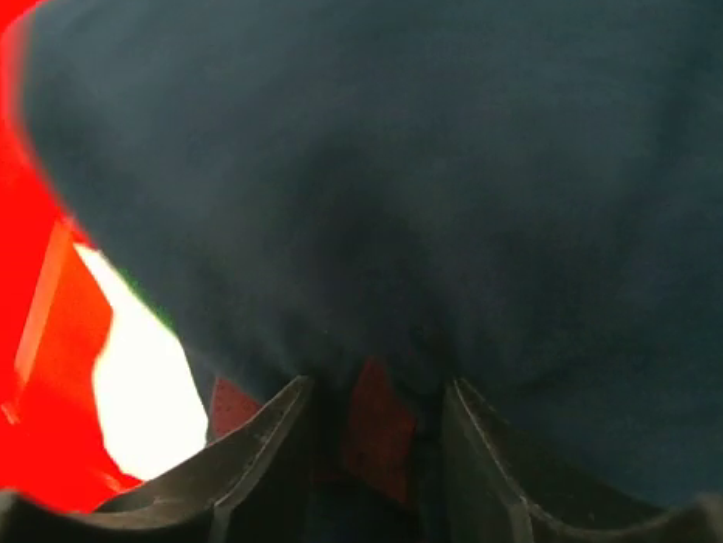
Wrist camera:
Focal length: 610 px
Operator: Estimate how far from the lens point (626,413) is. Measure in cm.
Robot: Around 13.4 cm.
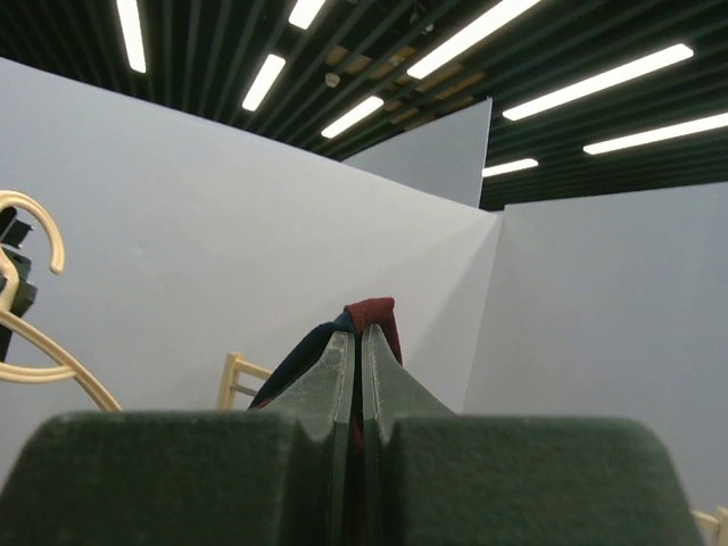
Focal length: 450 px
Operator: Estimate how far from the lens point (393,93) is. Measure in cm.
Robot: Around 298.0 cm.
